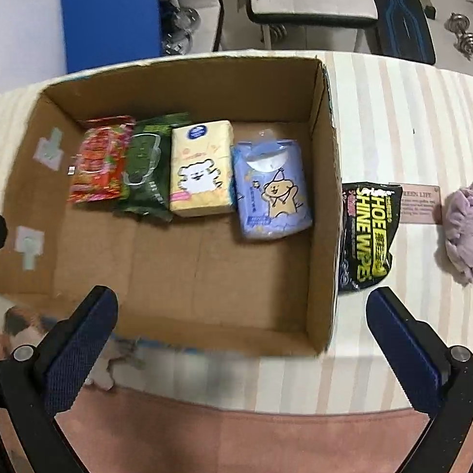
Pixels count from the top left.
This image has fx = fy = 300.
Trading the positions of the green packet at (x=147, y=159) and the blue cartoon-dog tissue pack, which of them, the green packet at (x=147, y=159) or the blue cartoon-dog tissue pack, moves to the left?

the blue cartoon-dog tissue pack

If this photo were printed on clear film and viewed from the front, would the green packet at (x=147, y=159) be on the right or left of the blue cartoon-dog tissue pack?

left

When the black shoe-shine wipe packet at (x=371, y=205) is dragged toward the photo's centre, which side of it leads, right or left?

left

